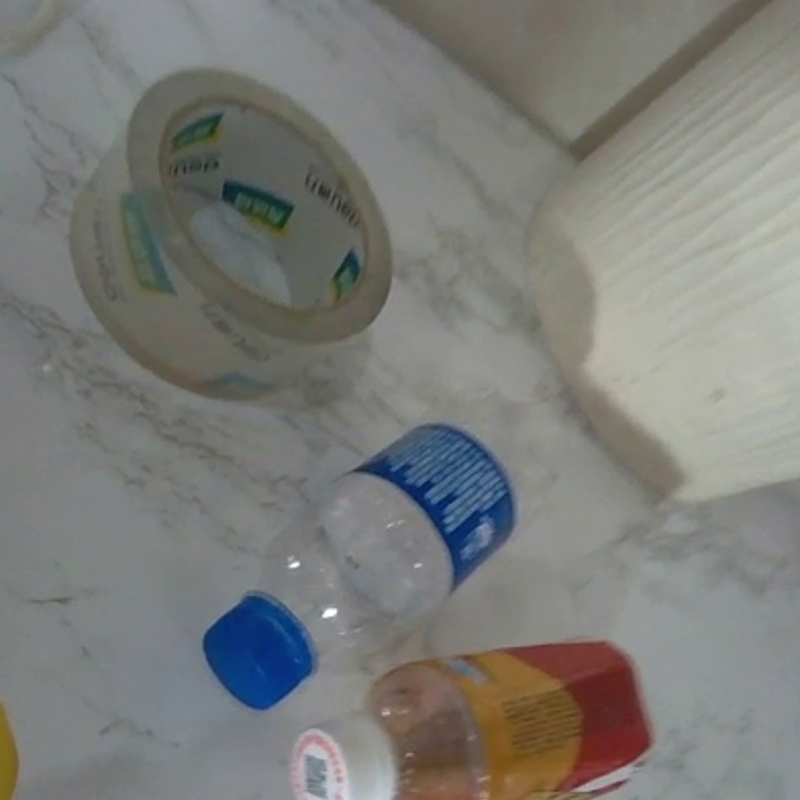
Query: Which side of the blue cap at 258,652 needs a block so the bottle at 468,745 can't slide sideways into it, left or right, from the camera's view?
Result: right
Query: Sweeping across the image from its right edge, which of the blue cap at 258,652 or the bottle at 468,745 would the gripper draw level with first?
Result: the bottle
